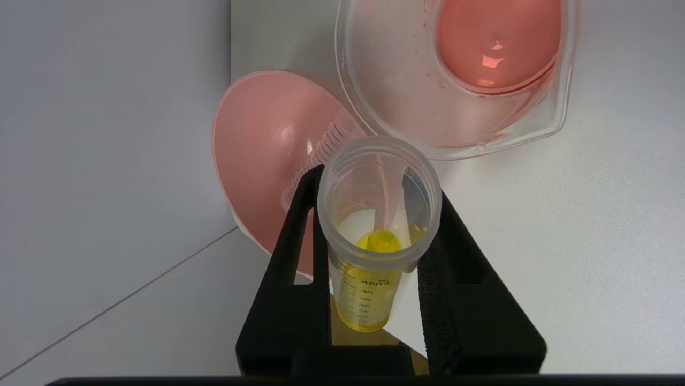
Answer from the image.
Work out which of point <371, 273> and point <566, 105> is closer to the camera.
Point <371, 273> is nearer.
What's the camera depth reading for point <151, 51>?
About 0.253 meters from the camera.
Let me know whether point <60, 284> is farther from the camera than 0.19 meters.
Yes
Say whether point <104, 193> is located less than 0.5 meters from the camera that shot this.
Yes
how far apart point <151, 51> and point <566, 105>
I get 0.279 meters.
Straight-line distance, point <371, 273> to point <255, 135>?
Roughly 0.207 meters.
